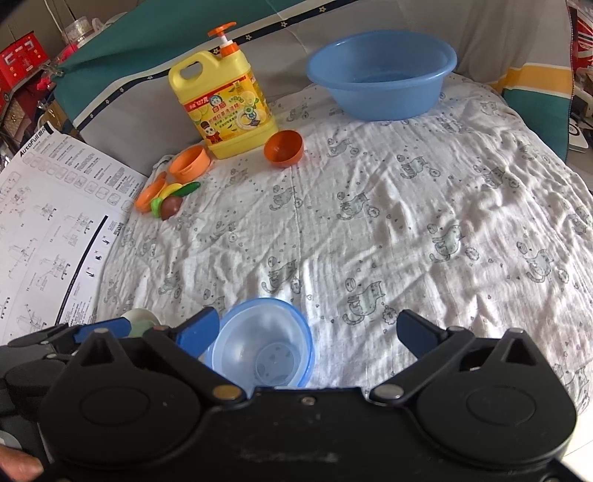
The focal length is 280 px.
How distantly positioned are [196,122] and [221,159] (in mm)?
100

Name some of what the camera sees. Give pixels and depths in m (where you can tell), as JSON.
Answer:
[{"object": "orange bowl", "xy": [284, 147], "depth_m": 0.446}, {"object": "clear blue bowl", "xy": [263, 345]}, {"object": "big blue basin", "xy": [382, 74], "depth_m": 0.513}, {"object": "yellow detergent jug", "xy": [222, 108], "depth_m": 0.451}, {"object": "printed sheet", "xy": [48, 230]}]

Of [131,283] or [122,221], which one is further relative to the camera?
[122,221]

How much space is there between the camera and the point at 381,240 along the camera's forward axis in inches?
11.66

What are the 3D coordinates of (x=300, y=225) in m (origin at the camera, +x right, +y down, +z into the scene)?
(-0.009, -0.024, 0.354)

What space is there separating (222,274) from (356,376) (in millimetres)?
213

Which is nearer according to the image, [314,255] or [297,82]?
[314,255]

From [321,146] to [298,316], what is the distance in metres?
0.32

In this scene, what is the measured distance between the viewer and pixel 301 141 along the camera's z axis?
1.356ft

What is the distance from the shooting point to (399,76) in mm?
495

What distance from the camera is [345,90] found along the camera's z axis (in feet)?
1.26

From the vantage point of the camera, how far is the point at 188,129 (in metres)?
0.64

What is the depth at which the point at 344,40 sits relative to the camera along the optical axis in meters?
0.47

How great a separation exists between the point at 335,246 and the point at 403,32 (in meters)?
0.49

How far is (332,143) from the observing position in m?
0.44

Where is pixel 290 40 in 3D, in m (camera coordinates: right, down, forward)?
(-0.038, -0.461, 0.495)

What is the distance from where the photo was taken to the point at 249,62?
532 mm

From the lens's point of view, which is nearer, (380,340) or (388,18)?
(380,340)
